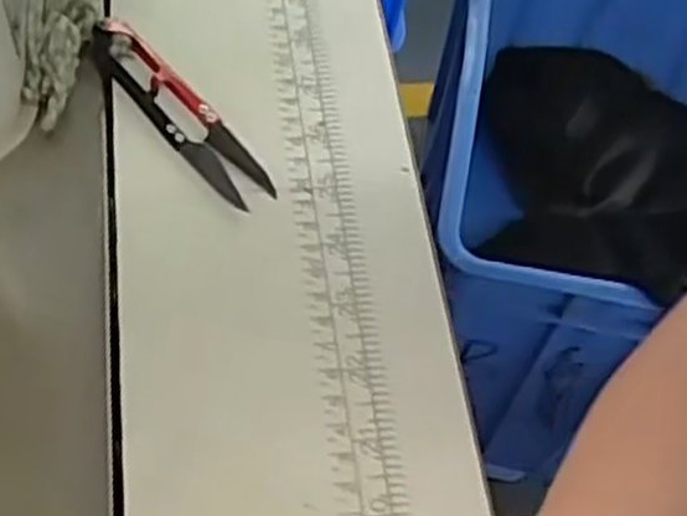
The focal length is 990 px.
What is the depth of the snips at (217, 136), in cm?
39.8
